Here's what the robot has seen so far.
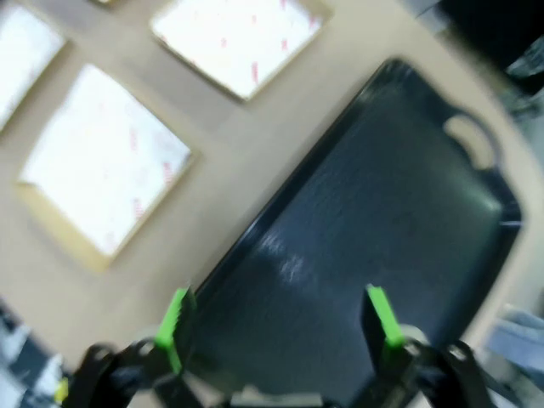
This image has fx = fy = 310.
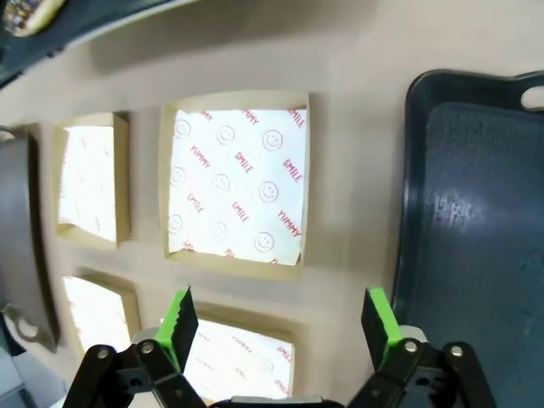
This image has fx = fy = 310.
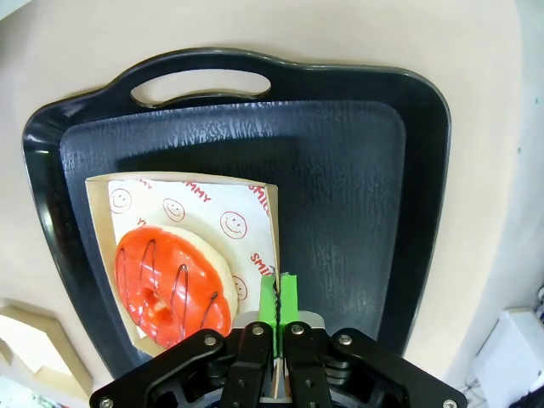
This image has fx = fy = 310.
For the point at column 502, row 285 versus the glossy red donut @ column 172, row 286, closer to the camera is the glossy red donut @ column 172, row 286.
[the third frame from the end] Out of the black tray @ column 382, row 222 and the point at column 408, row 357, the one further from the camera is the black tray @ column 382, row 222.
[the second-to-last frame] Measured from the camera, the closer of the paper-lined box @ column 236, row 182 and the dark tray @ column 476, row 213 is the dark tray.
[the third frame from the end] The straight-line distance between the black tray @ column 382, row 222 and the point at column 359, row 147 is 8 cm.
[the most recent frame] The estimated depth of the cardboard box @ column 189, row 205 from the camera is 17 cm.
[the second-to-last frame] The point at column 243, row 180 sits 27 cm from the camera.
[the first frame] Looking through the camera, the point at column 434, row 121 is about 31 cm away.
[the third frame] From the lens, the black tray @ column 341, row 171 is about 19 cm away.
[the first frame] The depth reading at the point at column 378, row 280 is 30 cm.
